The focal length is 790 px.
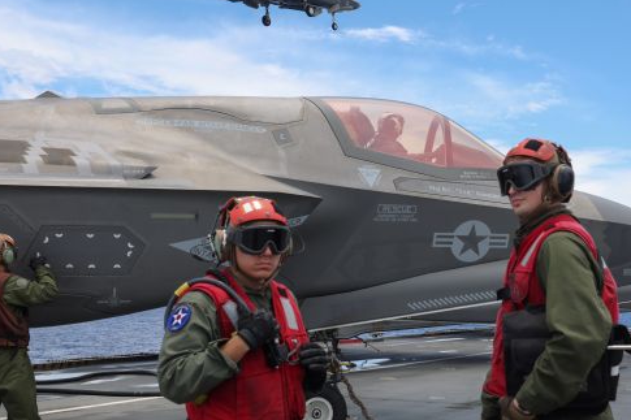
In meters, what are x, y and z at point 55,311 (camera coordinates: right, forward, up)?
(-2.24, 6.92, -0.87)

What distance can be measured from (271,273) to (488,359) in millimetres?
16743

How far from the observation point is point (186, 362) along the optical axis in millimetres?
2843

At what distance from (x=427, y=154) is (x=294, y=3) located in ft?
146

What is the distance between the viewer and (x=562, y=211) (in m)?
3.26

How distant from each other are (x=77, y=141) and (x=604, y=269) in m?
5.15

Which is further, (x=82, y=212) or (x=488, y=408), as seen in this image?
(x=82, y=212)

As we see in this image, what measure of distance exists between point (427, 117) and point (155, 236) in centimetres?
317

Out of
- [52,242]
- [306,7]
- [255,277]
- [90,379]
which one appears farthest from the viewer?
[306,7]

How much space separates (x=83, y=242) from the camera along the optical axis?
262 inches

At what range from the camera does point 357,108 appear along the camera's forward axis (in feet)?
26.5

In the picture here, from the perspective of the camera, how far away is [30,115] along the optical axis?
7.37 meters

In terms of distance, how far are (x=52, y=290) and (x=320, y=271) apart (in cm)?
241

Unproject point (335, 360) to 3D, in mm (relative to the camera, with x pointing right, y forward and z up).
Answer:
(172, 6882, -1309)

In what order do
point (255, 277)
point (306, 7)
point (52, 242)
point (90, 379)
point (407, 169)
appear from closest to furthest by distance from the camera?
point (255, 277), point (52, 242), point (407, 169), point (90, 379), point (306, 7)

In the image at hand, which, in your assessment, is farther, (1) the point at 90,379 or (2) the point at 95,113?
(1) the point at 90,379

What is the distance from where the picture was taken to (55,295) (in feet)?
20.9

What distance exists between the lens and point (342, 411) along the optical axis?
7865 millimetres

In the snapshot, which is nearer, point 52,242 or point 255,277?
point 255,277

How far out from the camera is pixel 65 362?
17442mm

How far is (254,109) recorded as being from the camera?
25.5 feet

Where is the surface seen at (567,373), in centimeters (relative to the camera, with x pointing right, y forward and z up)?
(92, 286, -60)

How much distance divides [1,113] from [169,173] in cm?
177
